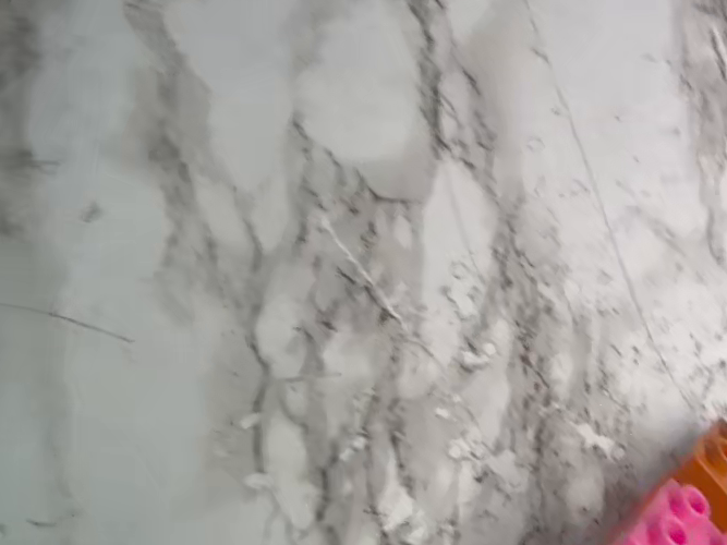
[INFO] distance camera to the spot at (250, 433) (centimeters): 25.6
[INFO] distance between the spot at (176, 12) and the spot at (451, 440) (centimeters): 17.6
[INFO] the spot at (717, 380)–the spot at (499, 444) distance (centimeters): 7.8
